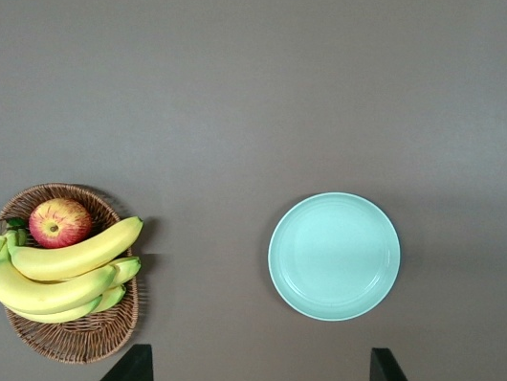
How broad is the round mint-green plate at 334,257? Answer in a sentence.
The real width of the round mint-green plate at 334,257 is roughly 20.0 centimeters.
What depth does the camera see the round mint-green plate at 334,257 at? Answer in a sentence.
The camera sees the round mint-green plate at 334,257 at a depth of 57.7 centimeters.
